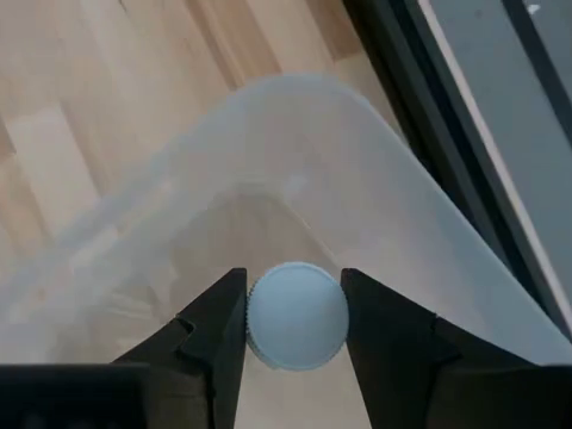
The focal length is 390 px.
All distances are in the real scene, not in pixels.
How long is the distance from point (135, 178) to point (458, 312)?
154 mm

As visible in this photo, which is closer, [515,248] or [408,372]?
[408,372]

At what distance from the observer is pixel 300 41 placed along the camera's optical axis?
17.6cm

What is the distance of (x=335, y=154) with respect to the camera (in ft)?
0.57

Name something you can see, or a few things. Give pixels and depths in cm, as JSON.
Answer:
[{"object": "bottle", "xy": [297, 315], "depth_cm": 9.4}]

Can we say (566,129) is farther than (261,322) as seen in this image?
Yes

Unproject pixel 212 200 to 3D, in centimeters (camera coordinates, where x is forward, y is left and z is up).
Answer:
(16.1, 3.1, 0.6)

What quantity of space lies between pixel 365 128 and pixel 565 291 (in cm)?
12.3

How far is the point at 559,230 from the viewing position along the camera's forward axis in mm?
192

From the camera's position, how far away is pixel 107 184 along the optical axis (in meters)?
0.15

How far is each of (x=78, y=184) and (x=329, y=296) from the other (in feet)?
0.38

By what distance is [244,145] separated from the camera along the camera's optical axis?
166mm

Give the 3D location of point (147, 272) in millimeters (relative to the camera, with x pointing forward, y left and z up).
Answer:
(154, 57, -24)

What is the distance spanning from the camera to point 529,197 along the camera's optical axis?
19.1 centimetres

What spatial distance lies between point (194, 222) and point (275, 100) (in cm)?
6.4

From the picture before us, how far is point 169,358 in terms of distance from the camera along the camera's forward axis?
5.7 centimetres

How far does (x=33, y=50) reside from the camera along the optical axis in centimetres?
15.3

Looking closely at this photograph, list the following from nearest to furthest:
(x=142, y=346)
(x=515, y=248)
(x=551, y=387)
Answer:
1. (x=551, y=387)
2. (x=142, y=346)
3. (x=515, y=248)
